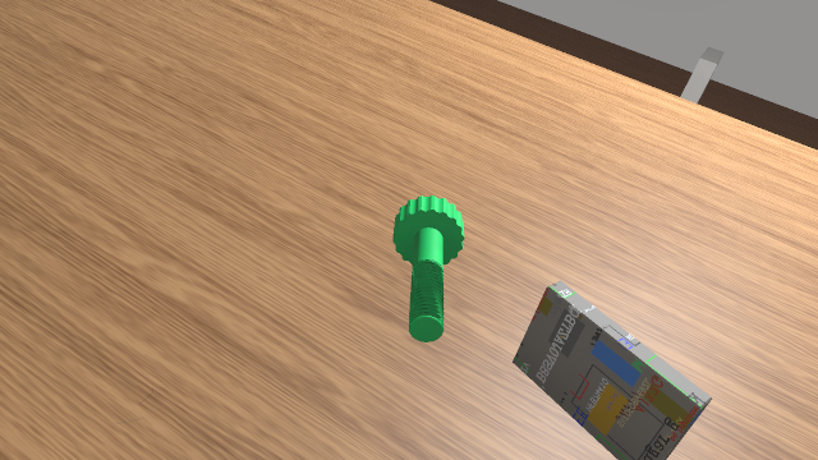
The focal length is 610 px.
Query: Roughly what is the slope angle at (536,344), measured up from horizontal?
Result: about 90 degrees
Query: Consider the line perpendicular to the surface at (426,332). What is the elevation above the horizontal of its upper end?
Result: about 0 degrees
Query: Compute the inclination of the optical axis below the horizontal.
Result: about 33 degrees
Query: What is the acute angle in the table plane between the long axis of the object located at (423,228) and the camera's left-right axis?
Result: about 88 degrees
